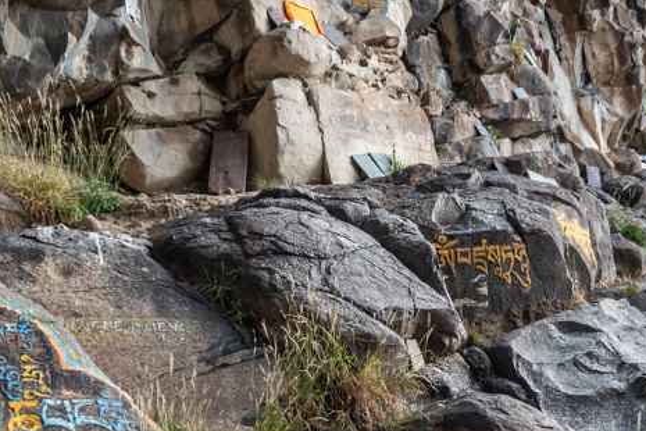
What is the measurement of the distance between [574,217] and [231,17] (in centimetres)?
353

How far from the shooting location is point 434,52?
11365 millimetres

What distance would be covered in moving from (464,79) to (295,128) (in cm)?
385

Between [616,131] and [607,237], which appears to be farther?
[616,131]

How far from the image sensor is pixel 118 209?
22.4 feet

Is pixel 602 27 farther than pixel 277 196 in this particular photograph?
Yes

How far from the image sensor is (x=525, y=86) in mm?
12090

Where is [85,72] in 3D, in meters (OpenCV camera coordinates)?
(-1.79, -1.08, 7.78)

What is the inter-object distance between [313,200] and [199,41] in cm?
301

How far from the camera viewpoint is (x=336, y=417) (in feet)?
16.0

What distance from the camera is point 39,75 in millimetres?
7464

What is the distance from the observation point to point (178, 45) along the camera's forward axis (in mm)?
8878

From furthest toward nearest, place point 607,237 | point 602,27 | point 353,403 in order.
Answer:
point 602,27
point 607,237
point 353,403

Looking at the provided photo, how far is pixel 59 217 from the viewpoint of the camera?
20.0 feet

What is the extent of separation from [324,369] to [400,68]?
583cm

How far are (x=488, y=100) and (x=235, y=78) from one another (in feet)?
12.8

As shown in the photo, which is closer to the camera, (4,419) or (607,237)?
(4,419)

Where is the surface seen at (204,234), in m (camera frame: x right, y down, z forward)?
(-0.68, 0.11, 5.80)

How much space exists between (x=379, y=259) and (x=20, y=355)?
2.34 meters

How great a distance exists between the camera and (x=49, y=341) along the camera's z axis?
4.35 meters

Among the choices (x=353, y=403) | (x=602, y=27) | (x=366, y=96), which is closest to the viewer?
(x=353, y=403)

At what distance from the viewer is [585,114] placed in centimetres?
1348

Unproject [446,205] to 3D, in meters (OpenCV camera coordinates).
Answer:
(0.88, -0.07, 6.83)
